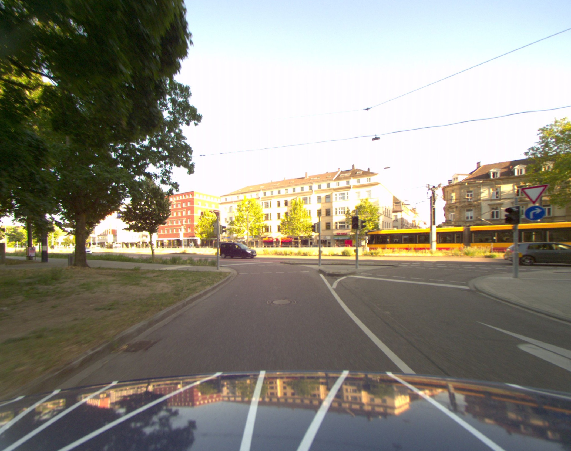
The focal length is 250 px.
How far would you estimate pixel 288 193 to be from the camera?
68.1 metres

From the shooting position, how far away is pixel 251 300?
7.20 metres

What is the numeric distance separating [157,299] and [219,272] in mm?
8073

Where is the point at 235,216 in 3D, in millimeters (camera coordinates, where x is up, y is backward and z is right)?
(2183, -62369, -12936)

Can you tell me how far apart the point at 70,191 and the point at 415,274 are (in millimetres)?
17123

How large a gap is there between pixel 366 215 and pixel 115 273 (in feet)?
176

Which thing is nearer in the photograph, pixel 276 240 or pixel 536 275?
pixel 536 275

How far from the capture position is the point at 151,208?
1996 centimetres

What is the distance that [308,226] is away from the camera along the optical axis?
5863 cm

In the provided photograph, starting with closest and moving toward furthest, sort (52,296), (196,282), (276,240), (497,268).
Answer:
(52,296), (196,282), (497,268), (276,240)

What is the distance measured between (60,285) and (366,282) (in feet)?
38.6

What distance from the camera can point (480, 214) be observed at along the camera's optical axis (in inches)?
1998

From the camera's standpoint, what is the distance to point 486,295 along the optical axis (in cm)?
833

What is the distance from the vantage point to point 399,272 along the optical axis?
1418 cm

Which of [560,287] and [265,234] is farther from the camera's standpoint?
[265,234]

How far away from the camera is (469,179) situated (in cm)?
5299

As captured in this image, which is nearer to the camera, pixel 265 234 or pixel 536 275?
pixel 536 275

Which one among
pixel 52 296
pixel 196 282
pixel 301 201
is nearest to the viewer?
pixel 52 296

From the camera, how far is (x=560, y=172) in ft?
123

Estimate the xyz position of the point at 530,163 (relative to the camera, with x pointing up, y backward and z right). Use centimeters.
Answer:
(1130, -5180, 4540)

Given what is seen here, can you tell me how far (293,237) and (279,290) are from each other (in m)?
57.9

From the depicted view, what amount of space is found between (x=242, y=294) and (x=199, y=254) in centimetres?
2978

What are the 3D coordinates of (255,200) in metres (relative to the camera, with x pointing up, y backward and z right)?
(6.55, -64.85, -8.16)
